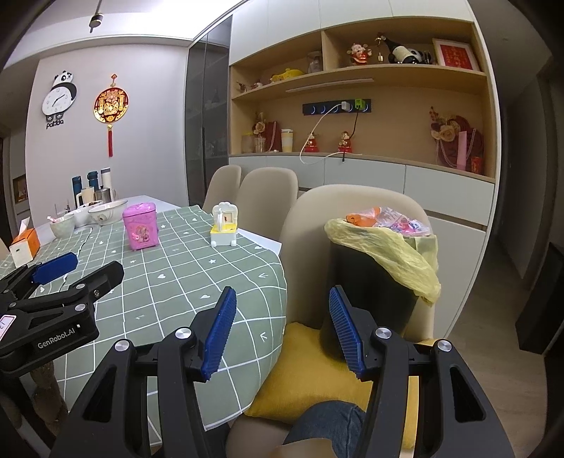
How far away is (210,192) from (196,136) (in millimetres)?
740

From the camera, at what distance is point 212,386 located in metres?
0.16

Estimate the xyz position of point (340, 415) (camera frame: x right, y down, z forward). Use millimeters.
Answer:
(98, 303, 267)

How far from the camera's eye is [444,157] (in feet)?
2.73

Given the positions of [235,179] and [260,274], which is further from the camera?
[235,179]

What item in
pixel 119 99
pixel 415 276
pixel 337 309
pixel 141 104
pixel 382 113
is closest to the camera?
pixel 337 309

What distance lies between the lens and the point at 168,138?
1.88m

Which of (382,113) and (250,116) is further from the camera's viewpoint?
(250,116)

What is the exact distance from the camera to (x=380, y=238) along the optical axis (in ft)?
0.97

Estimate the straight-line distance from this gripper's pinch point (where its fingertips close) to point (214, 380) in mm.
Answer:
124

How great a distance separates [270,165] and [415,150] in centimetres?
86.1

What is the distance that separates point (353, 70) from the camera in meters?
0.80

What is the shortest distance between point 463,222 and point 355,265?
2.339 ft

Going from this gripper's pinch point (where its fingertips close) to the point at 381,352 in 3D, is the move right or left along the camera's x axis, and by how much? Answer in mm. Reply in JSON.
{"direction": "right", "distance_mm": 36}

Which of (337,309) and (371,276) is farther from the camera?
(371,276)

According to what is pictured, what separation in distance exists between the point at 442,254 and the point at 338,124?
95.6cm

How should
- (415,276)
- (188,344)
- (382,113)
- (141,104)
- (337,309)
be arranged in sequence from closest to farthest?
(188,344) < (337,309) < (415,276) < (382,113) < (141,104)

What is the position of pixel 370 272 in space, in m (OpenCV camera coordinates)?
(0.138, 0.057, 0.323)

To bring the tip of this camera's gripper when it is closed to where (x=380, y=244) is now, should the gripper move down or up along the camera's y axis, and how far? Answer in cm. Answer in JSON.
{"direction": "up", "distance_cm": 2.5}

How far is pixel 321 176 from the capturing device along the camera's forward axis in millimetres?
1079

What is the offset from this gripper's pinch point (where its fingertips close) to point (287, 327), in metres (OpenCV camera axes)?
(0.010, 0.188, 0.380)

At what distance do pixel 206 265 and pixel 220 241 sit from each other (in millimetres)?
87

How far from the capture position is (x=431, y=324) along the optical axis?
422 millimetres

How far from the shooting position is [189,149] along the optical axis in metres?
1.97

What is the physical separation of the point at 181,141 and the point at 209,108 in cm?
61.8

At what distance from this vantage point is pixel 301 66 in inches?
47.40

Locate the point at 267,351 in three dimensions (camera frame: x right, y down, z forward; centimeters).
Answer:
(-1.9, 13.7, 23.5)
